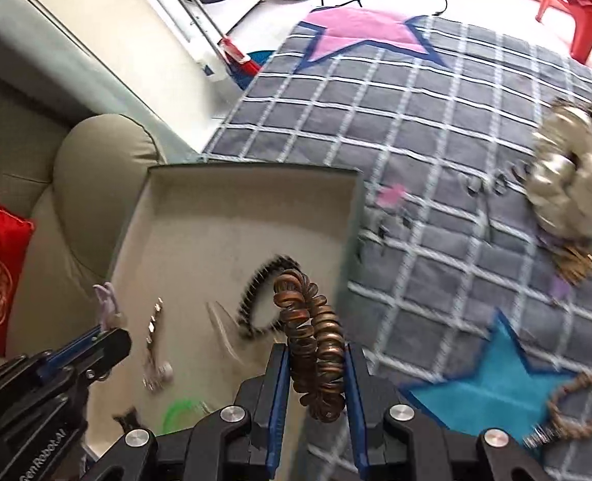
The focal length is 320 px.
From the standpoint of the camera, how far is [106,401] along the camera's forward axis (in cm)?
24.0

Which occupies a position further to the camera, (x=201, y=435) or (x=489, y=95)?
(x=489, y=95)

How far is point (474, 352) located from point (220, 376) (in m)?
0.184

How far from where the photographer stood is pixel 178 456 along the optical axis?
0.202 feet

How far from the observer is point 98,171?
0.466 metres

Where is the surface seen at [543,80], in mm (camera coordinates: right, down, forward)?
(254, -180, 225)

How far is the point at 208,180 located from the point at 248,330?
136 millimetres

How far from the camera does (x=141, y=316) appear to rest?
0.868 ft

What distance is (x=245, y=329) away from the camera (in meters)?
0.222

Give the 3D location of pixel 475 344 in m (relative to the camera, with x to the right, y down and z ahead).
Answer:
(0.118, 0.066, 0.176)

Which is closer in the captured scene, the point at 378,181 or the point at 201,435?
the point at 201,435

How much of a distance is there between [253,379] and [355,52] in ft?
1.125

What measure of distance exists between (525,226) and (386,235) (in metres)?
0.110

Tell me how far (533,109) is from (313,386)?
11.97 inches

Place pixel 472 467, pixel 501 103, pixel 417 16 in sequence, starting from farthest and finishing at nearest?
1. pixel 417 16
2. pixel 501 103
3. pixel 472 467

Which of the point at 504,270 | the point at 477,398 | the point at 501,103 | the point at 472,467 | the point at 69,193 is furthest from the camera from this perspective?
the point at 69,193

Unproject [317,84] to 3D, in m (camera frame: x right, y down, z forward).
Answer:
(0.020, -0.163, 0.300)

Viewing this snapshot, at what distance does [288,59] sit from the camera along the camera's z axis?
33.1 cm

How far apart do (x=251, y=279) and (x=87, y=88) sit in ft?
2.509

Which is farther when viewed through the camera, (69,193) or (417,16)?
(69,193)

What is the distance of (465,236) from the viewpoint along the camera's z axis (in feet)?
0.664

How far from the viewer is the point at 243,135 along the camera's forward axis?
303mm

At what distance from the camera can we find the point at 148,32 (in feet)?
2.531
